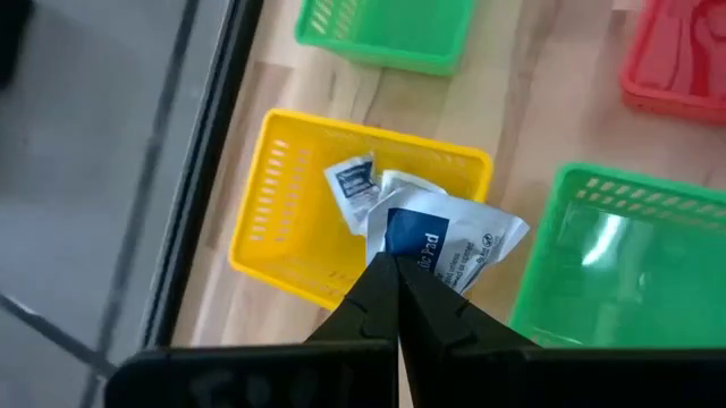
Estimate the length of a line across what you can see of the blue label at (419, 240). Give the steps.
Real size ~ 1.7 cm
Edge pixels: (386, 232), (441, 246)
Size in pixels = sqrt((441 - 386)**2 + (246 - 232)**2) = 57 px
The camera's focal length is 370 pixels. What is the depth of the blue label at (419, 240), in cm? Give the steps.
Distance = focal length * real size / size in pixels = 370 * 1.7 / 57 = 11.0 cm
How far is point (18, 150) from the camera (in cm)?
142.6
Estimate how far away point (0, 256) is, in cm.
142.8
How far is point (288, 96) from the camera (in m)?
0.314
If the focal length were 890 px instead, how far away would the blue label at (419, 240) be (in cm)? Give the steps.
Distance = focal length * real size / size in pixels = 890 * 1.7 / 57 = 26.5 cm
